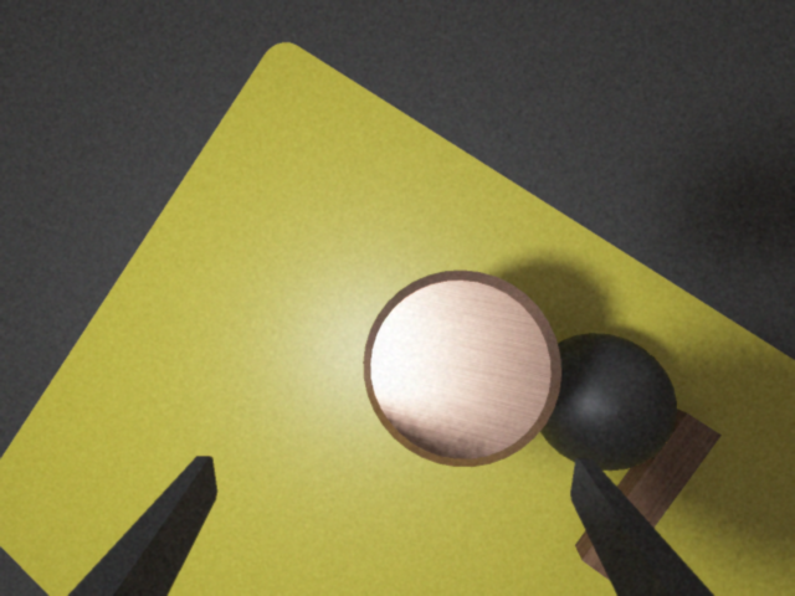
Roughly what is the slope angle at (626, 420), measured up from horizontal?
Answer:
about 8 deg
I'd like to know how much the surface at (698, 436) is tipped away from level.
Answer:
about 0 deg
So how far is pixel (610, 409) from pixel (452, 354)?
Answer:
about 4 in
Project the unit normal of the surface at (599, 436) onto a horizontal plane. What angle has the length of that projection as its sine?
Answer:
about 24 deg
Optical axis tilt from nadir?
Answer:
about 10 deg
